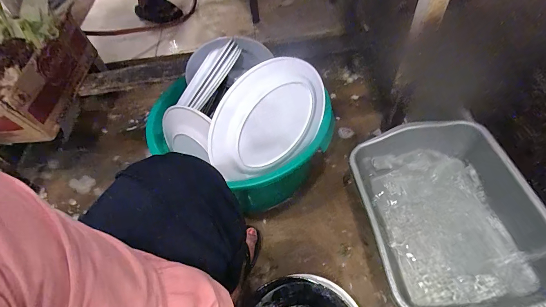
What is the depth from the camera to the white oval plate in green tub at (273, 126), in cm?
61.3
